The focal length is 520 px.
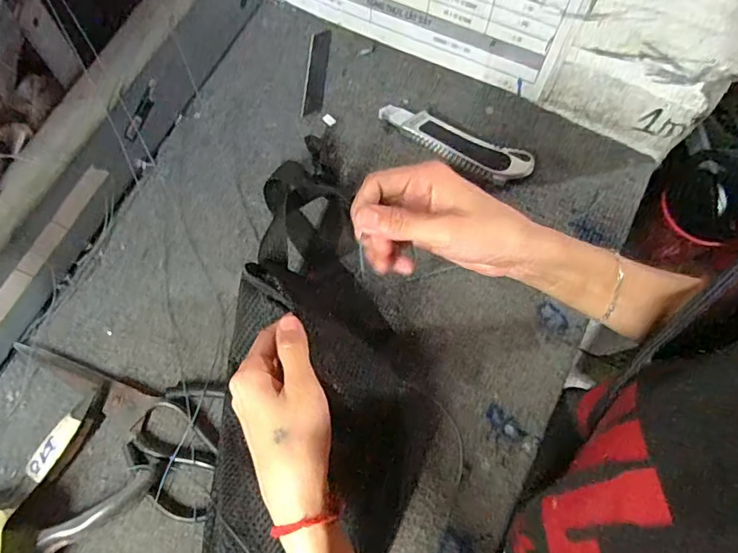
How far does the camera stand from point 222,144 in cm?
49.5

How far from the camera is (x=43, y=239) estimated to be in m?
0.396

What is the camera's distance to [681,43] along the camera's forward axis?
0.406m

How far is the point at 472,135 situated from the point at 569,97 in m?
0.093

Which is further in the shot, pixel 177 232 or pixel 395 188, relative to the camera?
pixel 177 232

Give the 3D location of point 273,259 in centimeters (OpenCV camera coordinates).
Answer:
(-7.2, -1.3, 38.4)

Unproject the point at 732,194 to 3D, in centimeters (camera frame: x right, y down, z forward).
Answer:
(87.7, -19.5, 132.2)

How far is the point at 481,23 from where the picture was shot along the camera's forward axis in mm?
468

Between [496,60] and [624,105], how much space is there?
0.386 ft

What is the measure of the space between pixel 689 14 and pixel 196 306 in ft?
1.406

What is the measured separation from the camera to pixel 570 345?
0.429 m

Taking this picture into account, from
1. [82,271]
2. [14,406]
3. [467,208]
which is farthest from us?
[82,271]

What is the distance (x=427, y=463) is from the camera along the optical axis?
395mm

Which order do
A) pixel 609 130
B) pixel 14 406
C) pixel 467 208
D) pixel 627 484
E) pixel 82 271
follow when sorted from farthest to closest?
pixel 609 130
pixel 82 271
pixel 14 406
pixel 467 208
pixel 627 484

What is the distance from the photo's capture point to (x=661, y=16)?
15.63 inches

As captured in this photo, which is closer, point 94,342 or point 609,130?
point 94,342

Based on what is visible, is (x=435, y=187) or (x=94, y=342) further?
(x=94, y=342)

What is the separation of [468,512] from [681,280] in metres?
0.225

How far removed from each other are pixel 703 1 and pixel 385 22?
259mm

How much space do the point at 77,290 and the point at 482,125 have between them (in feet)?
1.314

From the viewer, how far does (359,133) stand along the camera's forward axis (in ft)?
1.653

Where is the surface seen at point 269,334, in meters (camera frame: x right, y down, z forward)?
(-0.063, 0.037, 0.322)

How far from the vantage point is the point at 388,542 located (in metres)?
0.369
